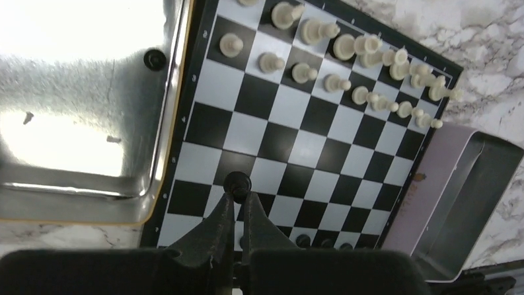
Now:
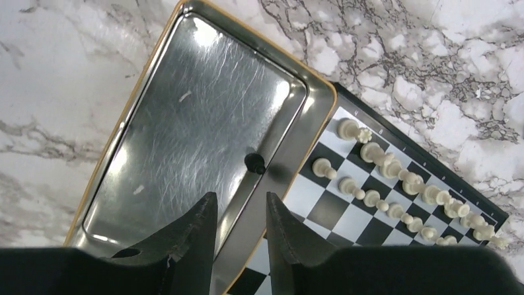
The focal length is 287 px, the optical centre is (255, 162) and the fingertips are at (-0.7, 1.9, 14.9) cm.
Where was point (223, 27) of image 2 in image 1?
out of view
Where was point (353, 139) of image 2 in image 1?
[258, 2]
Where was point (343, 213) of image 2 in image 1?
[274, 97]
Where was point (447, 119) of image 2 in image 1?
out of view
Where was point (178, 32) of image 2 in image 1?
out of view
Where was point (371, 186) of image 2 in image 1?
[297, 60]
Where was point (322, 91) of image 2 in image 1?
out of view
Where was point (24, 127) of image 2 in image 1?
out of view
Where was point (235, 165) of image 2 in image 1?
[130, 68]
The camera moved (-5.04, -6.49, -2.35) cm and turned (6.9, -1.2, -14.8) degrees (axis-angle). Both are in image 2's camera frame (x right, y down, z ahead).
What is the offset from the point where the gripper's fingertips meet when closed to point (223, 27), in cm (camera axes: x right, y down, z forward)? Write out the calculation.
Same point in image 1: out of view, so can't triangulate
Depth by eye ≈ 20.5 cm
Right of the camera = (x − centre x) × depth / focal length = (223 − 255) × 20.5 / 287 = -2.3 cm
Down from the camera = (y − centre y) × depth / focal length = (27 − 162) × 20.5 / 287 = -9.6 cm
From the fingertips = (right, down, depth) − fingertips = (-2.3, -9.6, 20.5) − (-0.7, 1.9, 14.9) = (-1.6, -11.5, 5.6) cm
Would closing now pinch that exact spot? no
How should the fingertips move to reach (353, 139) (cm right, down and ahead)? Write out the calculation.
Same point in image 1: (258, 2)
Lens distortion: small
With the camera's turn undone = (258, 2) rotated by (-6.9, 1.2, 14.8) degrees = (298, 50)
Shift in y = 50 − 139 = -89 px
Pixels from centre = 50 − 162 = -112 px
Depth = (focal length × move down − pixels from centre × move ahead) / shift = (287 × (-6.49) − (-112) × (-2.35)) / (-89) = (-1862.63 − 263.2) / (-89) = -2125.83 / (-89) = 23.9 cm
Right of the camera = (x − centre x) × depth / focal length = (353 − 255) × 23.9 / 287 = 8.2 cm
Down from the camera = (y − centre y) × depth / focal length = (139 − 162) × 23.9 / 287 = -1.9 cm
From the fingertips = (right, down, depth) − fingertips = (8.2, -1.9, 23.9) − (-0.7, 1.9, 14.9) = (8.9, -3.8, 9.0) cm
Would closing now pinch that exact spot? no
